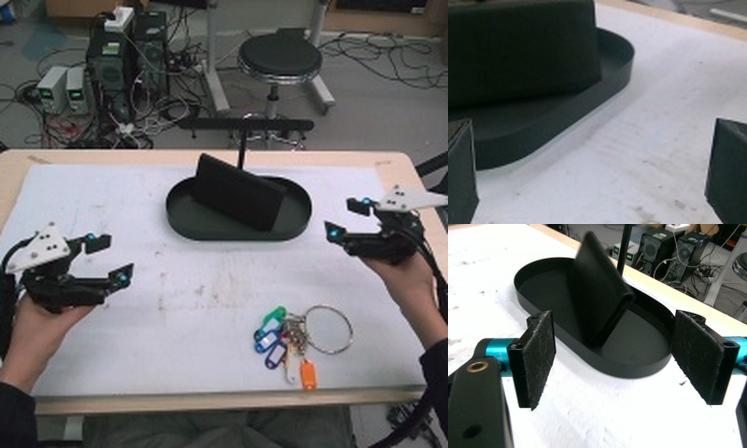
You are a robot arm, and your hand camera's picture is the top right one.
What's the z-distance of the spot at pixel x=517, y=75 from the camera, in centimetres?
36.7 centimetres.

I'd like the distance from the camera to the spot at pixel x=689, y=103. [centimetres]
41.0 centimetres.

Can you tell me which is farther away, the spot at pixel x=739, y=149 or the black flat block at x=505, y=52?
The black flat block at x=505, y=52.

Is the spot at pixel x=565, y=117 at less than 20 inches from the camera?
Yes.

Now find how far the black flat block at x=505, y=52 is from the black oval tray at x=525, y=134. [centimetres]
10.3 centimetres.

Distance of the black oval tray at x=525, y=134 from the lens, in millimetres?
295 millimetres.

